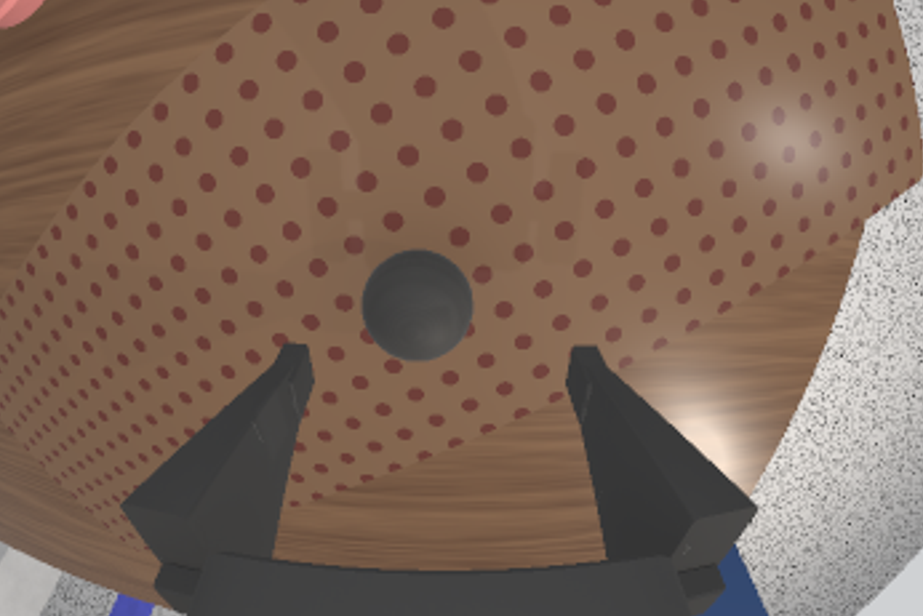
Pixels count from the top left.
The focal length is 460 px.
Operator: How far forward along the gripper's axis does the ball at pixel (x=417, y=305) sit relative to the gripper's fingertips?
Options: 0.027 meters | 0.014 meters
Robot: 0.027 meters
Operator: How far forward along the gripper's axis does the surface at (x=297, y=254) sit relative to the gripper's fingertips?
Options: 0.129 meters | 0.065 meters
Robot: 0.065 meters
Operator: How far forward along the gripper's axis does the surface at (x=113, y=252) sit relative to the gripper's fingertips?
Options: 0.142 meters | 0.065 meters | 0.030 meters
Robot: 0.065 meters
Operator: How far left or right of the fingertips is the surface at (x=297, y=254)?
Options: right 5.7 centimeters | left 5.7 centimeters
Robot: left 5.7 centimeters
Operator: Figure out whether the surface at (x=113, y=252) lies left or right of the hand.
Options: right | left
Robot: left
